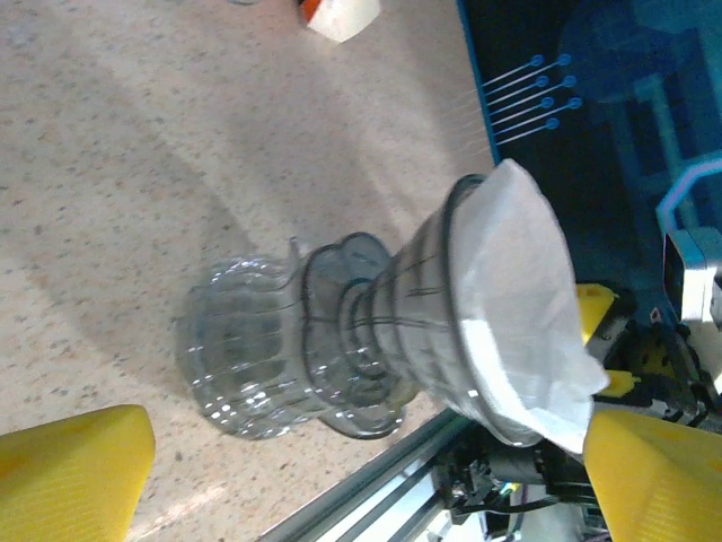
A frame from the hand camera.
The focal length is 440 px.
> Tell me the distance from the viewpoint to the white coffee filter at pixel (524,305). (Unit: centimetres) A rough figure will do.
20 cm from the camera.
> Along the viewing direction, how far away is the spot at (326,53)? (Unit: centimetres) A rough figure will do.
Approximately 41 cm.
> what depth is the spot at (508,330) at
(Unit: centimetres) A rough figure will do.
20 cm, roughly.
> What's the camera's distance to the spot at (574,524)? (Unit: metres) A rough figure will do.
The spot at (574,524) sits about 0.67 m away.
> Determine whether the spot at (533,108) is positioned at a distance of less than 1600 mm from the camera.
yes
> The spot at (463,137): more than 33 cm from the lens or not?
yes
